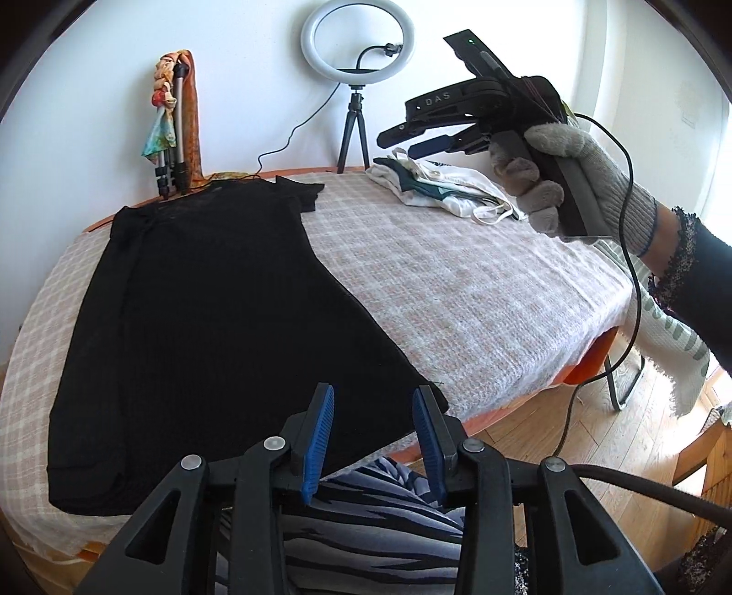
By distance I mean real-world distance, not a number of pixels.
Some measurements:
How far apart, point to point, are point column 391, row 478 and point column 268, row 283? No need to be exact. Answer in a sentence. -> It comes to 20 cm.
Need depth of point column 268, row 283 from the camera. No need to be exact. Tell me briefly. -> Looks like 25 cm.
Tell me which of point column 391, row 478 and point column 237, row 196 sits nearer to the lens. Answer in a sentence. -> The closer one is point column 391, row 478.
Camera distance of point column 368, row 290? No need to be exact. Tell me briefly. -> Roughly 26 cm.
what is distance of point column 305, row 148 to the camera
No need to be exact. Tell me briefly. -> 57 cm from the camera.
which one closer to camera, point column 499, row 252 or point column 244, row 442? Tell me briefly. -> Going with point column 244, row 442.
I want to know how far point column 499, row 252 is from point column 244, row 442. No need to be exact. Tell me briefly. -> About 39 cm apart.
